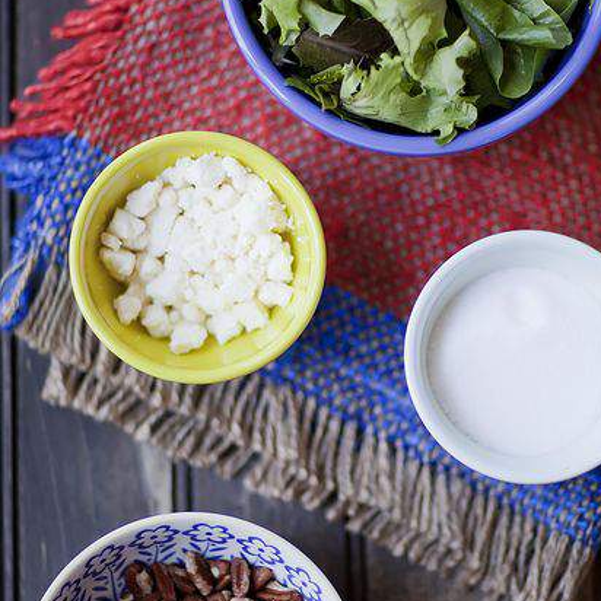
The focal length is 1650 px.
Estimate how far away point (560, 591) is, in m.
0.68
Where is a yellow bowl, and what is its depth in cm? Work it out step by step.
Location: (107, 289)
Edge pixels: (78, 210), (311, 315)
Apparent size = sqrt((311 - 78)^2 + (315 - 210)^2) = 256 px
Real size ≈ 9.8 cm
Distance = focal length * real size / apparent size = 1650 * 9.8 / 256 = 63.2 cm
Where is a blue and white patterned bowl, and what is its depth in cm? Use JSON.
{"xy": [101, 591], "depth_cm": 65.9}
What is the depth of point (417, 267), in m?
0.67
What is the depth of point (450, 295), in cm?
64.8
